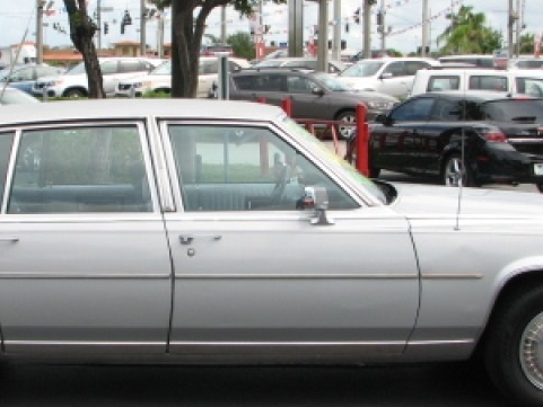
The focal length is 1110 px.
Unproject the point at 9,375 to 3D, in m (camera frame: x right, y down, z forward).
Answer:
(-1.51, 1.00, 6.30)

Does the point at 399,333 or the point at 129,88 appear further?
the point at 129,88

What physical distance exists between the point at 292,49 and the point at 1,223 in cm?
3682

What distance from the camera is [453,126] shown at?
15.7 m

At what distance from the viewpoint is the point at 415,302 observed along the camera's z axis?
5.38 meters

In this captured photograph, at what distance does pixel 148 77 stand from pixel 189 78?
15.5 m

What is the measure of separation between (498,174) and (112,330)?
33.5 ft

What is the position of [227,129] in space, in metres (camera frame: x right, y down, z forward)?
(-0.22, -0.37, 5.55)

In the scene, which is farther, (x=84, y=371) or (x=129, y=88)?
(x=129, y=88)

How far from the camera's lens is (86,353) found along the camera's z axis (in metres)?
5.38

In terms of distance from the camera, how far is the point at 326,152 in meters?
5.67

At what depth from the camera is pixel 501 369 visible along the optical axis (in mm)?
5588

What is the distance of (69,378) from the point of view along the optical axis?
20.7 feet

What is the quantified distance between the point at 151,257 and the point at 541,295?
1907mm

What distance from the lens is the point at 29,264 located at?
17.1 ft

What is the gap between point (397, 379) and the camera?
6.38m

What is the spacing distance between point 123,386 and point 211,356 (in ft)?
3.20

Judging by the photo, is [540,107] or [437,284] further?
[540,107]

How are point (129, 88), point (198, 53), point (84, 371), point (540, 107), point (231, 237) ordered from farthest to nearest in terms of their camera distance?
point (129, 88) > point (198, 53) > point (540, 107) > point (84, 371) > point (231, 237)

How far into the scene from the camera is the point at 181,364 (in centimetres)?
562

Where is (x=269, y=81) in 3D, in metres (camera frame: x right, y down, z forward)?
(-0.06, -2.73, 24.83)

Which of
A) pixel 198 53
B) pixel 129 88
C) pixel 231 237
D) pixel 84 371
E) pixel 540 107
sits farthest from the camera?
pixel 129 88

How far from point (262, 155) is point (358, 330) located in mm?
980
